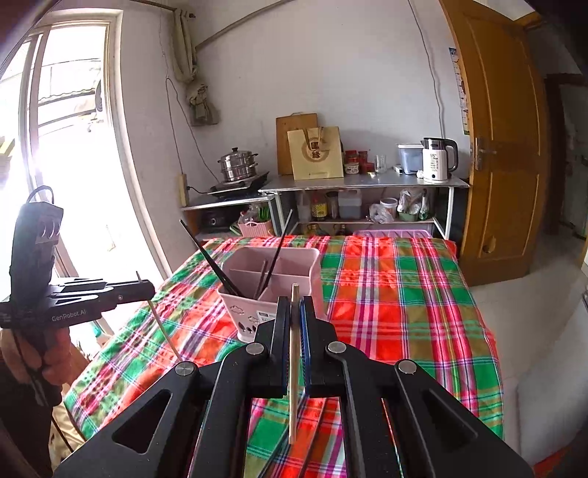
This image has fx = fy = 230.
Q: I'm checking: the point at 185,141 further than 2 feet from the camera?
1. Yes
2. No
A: 1. Yes
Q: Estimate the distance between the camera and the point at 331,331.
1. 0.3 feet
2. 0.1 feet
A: 1. 0.3 feet
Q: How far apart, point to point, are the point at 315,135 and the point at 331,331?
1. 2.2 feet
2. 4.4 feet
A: 2. 4.4 feet
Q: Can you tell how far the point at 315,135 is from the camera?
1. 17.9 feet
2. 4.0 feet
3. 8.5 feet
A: 2. 4.0 feet
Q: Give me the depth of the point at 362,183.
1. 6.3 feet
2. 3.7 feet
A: 2. 3.7 feet
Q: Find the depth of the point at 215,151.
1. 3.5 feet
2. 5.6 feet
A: 2. 5.6 feet
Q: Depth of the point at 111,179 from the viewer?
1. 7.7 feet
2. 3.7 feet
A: 2. 3.7 feet
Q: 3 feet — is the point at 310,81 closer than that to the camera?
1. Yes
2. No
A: 2. No
